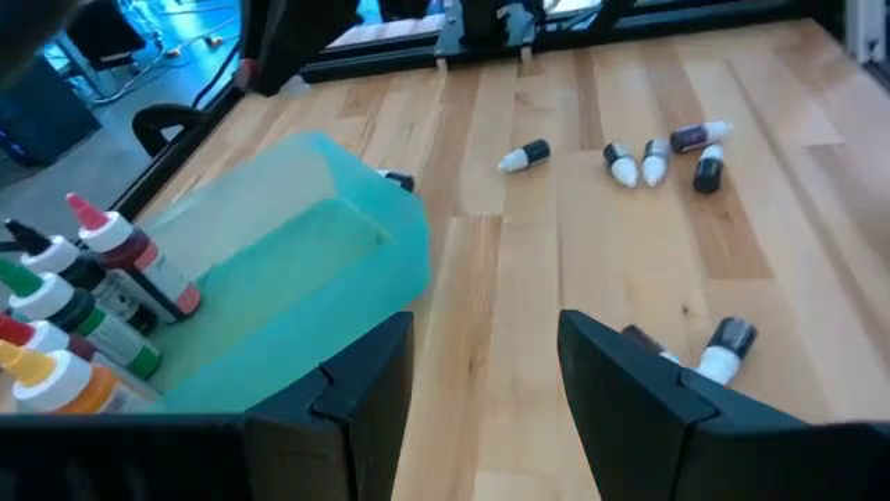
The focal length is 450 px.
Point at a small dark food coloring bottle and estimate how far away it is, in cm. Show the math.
Location: (149, 277)
Opposite edges: (72, 194), (187, 316)
Apparent size = sqrt((187 - 72)^2 + (316 - 194)^2) = 168 px
Real size ≈ 11.6 cm
Depth = focal length * real size / apparent size = 450 * 11.6 / 168 = 31.1 cm
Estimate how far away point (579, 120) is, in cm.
44.6
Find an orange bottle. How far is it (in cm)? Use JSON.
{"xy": [63, 387], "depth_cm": 21.7}
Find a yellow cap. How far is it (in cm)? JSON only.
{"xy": [29, 363], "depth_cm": 21.1}
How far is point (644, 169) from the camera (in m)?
0.36
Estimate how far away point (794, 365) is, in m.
0.24
